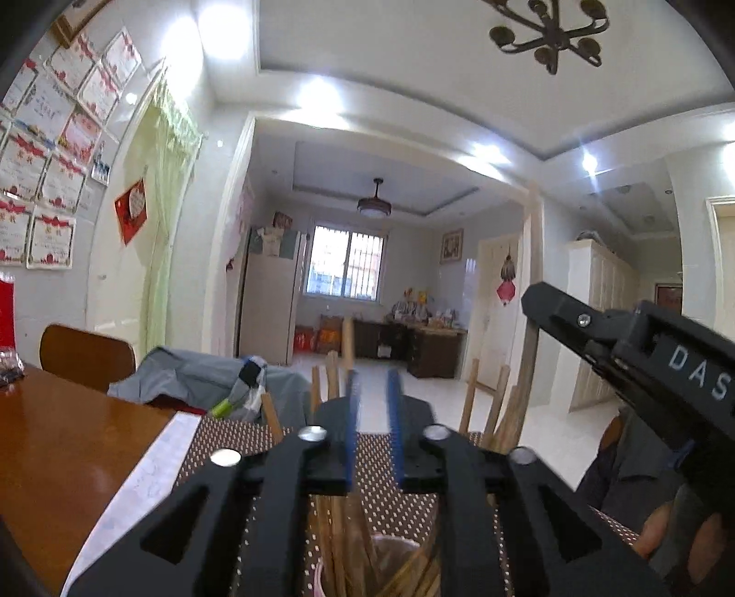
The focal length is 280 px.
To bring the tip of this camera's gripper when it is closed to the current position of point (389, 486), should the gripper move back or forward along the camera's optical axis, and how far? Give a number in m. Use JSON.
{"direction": "forward", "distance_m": 0.209}

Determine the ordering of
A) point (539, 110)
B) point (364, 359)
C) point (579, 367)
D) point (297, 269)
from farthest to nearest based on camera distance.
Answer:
1. point (364, 359)
2. point (297, 269)
3. point (579, 367)
4. point (539, 110)

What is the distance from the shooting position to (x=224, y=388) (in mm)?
542

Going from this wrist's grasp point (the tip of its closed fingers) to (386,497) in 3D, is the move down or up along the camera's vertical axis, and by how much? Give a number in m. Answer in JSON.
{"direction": "down", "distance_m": 0.219}

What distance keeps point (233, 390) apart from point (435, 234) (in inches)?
191.32

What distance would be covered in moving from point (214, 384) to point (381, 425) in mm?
1813

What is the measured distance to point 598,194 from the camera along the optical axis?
2196 millimetres

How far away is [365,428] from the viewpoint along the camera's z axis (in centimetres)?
204.0

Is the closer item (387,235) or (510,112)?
(510,112)

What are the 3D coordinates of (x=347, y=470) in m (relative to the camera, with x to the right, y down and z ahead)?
(-0.006, 0.043, 0.065)

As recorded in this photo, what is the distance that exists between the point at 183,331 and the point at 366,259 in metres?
3.407

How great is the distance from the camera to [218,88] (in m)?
1.477

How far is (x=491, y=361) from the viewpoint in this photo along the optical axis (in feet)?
10.907

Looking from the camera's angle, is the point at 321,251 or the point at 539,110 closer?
the point at 539,110

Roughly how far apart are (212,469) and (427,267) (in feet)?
16.578

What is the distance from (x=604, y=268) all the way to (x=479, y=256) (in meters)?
1.755

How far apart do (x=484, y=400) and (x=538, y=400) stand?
64.2 cm

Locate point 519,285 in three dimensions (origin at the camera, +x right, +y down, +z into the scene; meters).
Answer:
(1.723, -0.243, 2.923)

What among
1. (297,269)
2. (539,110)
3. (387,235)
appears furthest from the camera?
(387,235)

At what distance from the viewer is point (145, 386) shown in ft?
1.468

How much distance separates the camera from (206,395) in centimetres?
52.4

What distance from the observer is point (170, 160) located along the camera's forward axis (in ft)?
4.218

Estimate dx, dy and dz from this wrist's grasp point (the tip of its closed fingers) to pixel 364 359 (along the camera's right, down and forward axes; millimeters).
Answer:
(-72, 772, 4131)

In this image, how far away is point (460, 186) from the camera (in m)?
3.330

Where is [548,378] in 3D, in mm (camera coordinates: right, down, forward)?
(2033, 809, 2667)

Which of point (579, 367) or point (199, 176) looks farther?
point (579, 367)

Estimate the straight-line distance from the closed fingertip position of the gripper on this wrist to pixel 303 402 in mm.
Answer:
488
